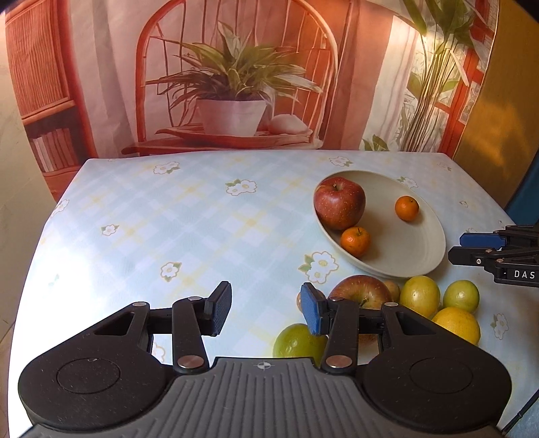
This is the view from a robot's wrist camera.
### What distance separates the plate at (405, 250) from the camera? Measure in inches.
11.5in

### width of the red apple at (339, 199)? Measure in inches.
2.4in

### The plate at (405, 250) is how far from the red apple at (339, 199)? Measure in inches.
4.7in

